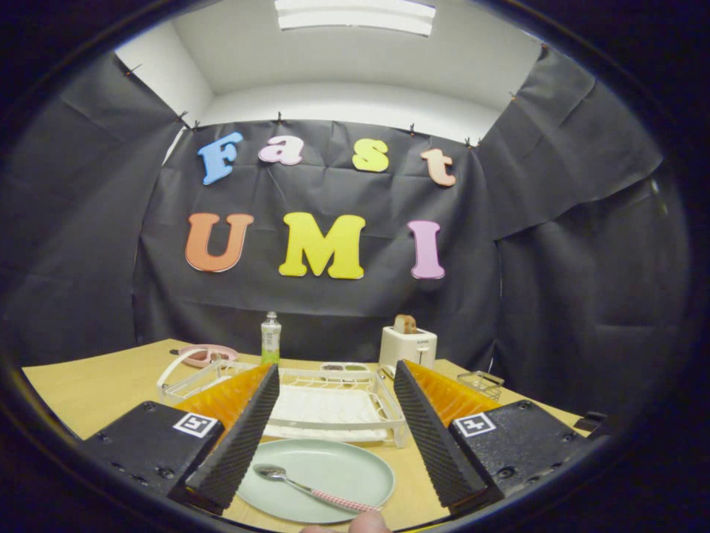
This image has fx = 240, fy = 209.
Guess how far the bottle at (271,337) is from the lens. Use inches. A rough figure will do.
25 in

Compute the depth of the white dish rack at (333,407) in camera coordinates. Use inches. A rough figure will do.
16 in

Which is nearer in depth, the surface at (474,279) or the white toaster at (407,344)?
the white toaster at (407,344)

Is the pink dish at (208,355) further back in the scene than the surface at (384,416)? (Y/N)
Y

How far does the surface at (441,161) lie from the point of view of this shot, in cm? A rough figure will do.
116 cm

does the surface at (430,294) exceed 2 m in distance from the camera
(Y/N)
N

